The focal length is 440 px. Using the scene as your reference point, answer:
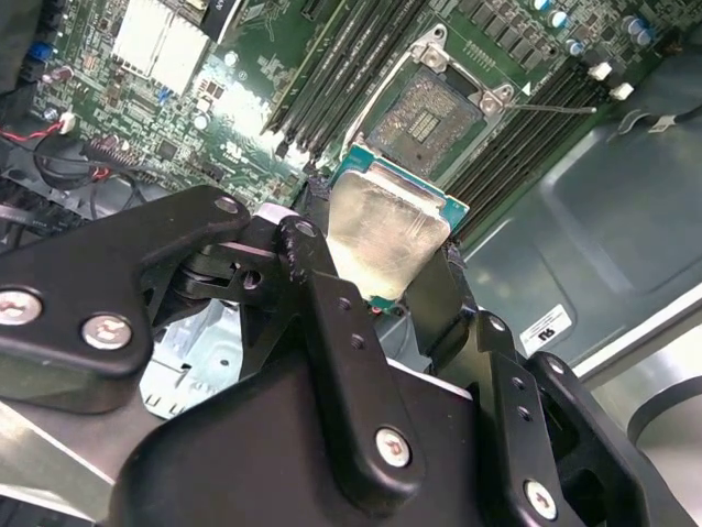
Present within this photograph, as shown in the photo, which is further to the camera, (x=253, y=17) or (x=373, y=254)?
(x=253, y=17)

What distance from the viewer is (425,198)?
14.2 centimetres

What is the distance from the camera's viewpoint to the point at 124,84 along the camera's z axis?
270 millimetres

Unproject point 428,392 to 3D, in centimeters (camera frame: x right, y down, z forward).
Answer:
(1.5, 2.6, 8.7)

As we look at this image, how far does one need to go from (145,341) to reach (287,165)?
25.1 cm

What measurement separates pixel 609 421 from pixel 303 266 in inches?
3.08

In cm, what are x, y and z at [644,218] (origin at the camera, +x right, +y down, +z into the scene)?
(15.0, -2.3, 22.1)

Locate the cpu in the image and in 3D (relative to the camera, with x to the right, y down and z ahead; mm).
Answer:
[391, 231], at (13, -11, 145)

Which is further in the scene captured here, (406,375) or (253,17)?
(253,17)

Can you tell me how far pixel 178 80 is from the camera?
0.263 meters

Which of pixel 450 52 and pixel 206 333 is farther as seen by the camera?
pixel 206 333

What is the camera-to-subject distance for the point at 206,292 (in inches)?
3.93

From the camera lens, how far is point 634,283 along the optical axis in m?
0.206

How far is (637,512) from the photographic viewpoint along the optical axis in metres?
0.080

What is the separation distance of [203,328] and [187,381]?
5.0 centimetres

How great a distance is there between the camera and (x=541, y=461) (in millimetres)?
75

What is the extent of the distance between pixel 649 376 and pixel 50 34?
0.471 meters

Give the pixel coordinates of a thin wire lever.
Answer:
[548, 108]

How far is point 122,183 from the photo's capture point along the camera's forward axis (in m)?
0.317
